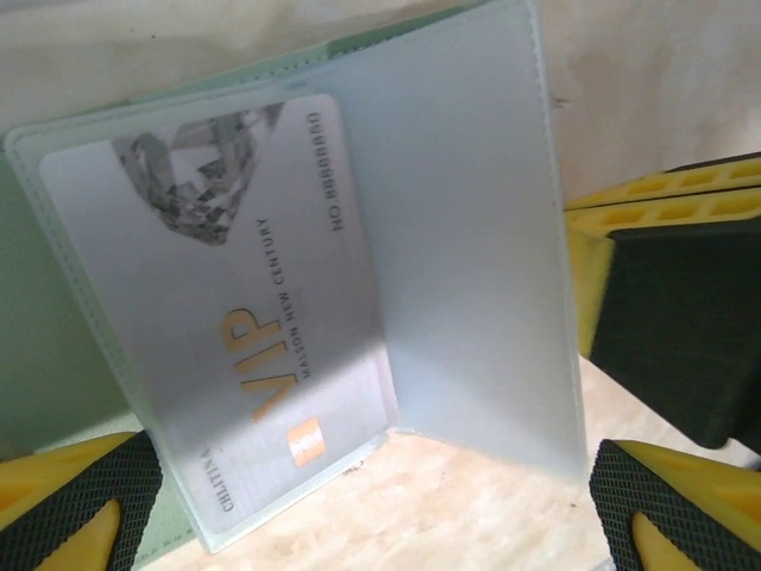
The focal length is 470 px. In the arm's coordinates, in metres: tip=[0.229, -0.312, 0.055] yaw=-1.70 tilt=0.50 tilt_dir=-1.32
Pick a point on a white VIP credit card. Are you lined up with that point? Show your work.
White VIP credit card: pixel (215, 228)
Going straight down, the gripper lands at: (326, 398)
Offset right in the picture ≈ -0.023 m
Offset up in the picture ≈ 0.044 m
Picture right, in the arm's axes = (cos(yaw), sin(yaw)) = (cos(-1.70), sin(-1.70)) = (-0.129, -0.992)
Picture up, in the arm's axes = (-sin(yaw), cos(yaw)) = (0.992, -0.129)
Move = offset right × picture right + offset up × picture up = -0.023 × (-0.129, -0.992) + 0.044 × (0.992, -0.129) = (0.047, 0.017) m
Target = tip + move = (0.229, -0.312) + (0.047, 0.017) = (0.276, -0.295) m
Distance to move = √(0.047² + 0.017²) = 0.050 m
Lined up (within 0.02 m)? 0.050 ≥ 0.02, so no
